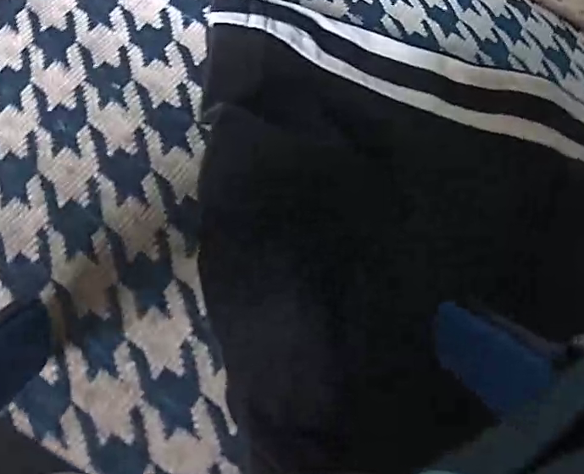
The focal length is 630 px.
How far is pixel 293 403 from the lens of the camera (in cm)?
14.6

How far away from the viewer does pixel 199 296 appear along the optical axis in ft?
0.55

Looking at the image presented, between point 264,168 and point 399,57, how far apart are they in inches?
3.29

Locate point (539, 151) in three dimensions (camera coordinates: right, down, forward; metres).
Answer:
(0.086, -0.027, 0.205)

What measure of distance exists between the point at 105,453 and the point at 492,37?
0.677 ft

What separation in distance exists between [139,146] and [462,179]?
9.9 cm

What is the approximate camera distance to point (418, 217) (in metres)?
0.18

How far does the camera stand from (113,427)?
0.481ft

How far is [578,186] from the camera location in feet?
0.67

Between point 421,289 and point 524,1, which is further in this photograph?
point 524,1

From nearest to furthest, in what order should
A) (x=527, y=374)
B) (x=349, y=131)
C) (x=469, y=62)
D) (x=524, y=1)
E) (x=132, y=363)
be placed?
(x=527, y=374) < (x=132, y=363) < (x=349, y=131) < (x=469, y=62) < (x=524, y=1)

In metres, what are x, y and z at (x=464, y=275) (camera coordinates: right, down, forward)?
(0.050, 0.012, 0.178)

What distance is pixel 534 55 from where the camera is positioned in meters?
0.24

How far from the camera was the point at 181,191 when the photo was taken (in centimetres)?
17.9

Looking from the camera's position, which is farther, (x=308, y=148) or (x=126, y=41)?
(x=126, y=41)

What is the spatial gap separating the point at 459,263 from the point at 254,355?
6.8 cm

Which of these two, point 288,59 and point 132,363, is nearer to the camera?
point 132,363

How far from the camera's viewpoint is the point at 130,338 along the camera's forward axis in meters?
0.16

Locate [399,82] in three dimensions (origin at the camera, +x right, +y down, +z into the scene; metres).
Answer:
(0.036, -0.051, 0.205)

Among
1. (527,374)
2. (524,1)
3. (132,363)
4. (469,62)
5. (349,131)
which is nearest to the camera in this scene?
(527,374)

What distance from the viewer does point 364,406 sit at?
153 millimetres

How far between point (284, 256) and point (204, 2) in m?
0.11

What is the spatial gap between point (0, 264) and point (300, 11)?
0.12 metres
